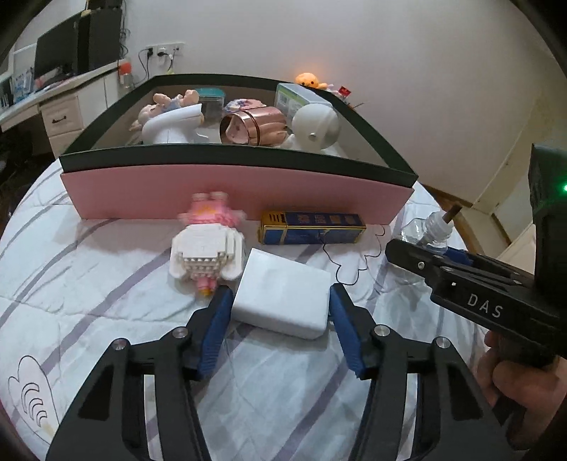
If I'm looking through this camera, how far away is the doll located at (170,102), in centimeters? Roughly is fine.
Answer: 17 cm
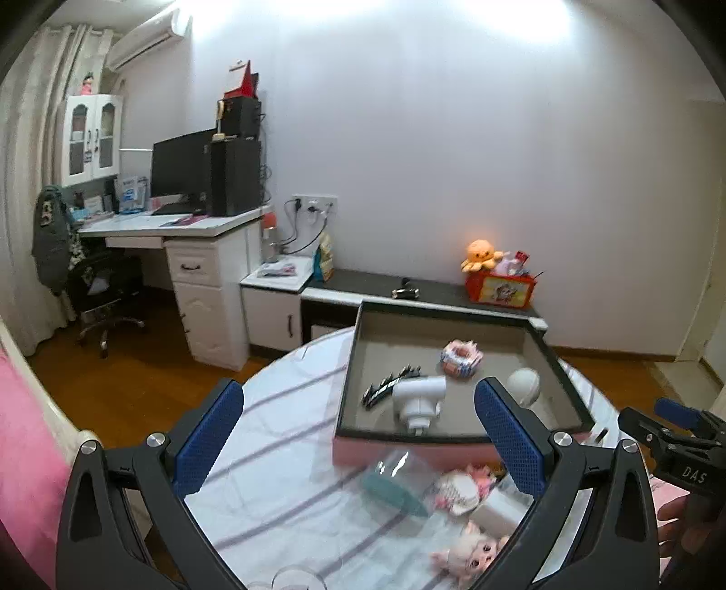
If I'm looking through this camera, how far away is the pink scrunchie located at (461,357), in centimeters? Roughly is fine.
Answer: 36 cm
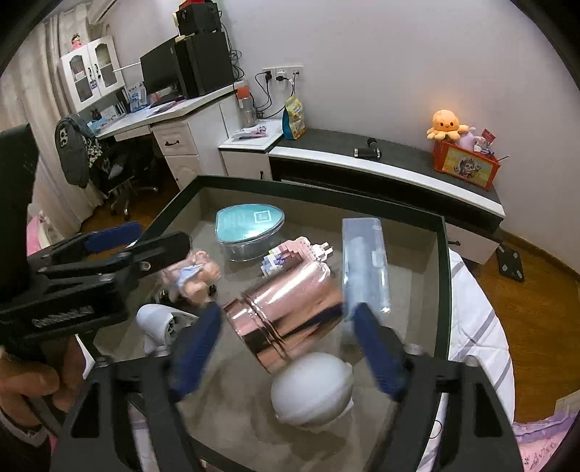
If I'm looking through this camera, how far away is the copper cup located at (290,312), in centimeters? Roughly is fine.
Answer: 9 cm
